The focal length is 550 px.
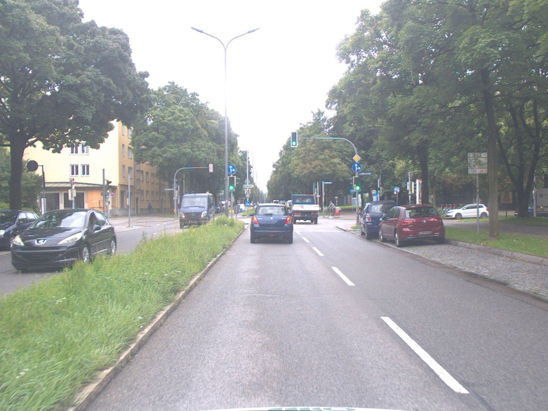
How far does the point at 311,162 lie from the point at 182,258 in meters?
59.3

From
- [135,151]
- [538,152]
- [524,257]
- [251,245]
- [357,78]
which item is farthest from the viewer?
[135,151]

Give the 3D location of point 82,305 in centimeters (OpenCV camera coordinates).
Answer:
(-222, 110, 644)

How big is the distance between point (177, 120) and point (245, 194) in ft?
52.8

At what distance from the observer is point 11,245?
21151 mm

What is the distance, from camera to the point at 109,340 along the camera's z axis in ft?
17.3

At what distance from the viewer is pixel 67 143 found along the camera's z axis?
28401 millimetres

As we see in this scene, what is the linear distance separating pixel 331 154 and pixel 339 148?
9.54 ft

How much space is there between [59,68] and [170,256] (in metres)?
16.7

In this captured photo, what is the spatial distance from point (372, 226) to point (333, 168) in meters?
44.4

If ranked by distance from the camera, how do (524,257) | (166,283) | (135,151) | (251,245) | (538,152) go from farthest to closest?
1. (135,151)
2. (538,152)
3. (251,245)
4. (524,257)
5. (166,283)

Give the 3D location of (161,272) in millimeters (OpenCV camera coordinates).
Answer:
(-1730, 984, 8551)

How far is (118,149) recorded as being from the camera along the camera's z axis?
7214cm

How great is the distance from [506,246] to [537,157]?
17.4 meters

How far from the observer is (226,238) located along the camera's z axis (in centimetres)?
1856

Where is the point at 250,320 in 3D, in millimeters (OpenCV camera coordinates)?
(-315, 1450, 7348)

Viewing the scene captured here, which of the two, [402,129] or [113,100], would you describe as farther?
[113,100]

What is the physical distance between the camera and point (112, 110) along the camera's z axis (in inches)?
1192

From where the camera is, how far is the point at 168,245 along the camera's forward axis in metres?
12.8

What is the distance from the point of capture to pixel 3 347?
15.7ft

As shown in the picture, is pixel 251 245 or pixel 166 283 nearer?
pixel 166 283

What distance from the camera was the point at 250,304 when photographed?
8.50 metres

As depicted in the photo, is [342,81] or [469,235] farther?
[342,81]
